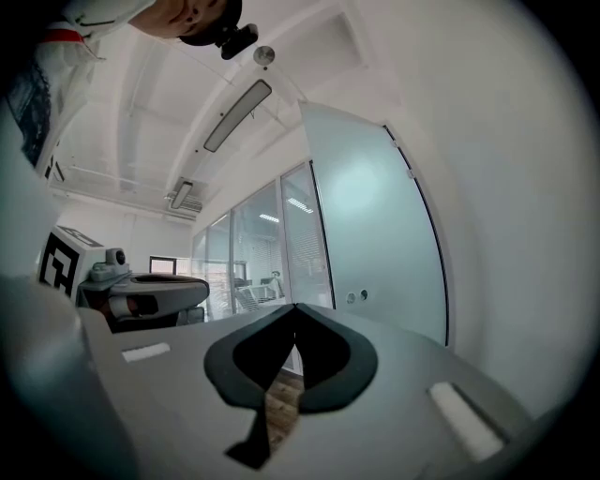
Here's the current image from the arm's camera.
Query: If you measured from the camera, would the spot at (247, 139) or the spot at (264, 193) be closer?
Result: the spot at (264, 193)
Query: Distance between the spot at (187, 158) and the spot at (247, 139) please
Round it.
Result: roughly 1.4 m
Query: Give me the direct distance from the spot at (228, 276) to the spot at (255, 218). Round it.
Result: roughly 1.0 m
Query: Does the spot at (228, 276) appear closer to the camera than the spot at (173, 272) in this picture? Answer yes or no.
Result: yes
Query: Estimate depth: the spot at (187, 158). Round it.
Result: roughly 2.3 m
